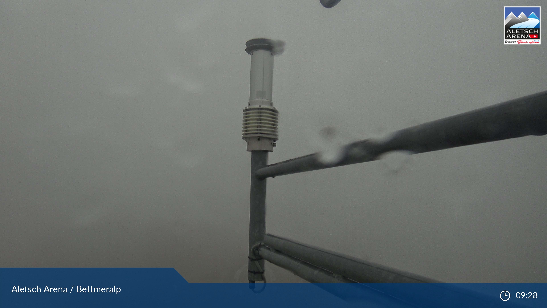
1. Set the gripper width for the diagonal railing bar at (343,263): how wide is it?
The true width of the diagonal railing bar at (343,263) is 0.05m.
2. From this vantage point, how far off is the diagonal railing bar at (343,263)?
In camera coordinates, the diagonal railing bar at (343,263) has a depth of 1.08m.
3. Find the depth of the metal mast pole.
The camera sees the metal mast pole at a depth of 1.54m.
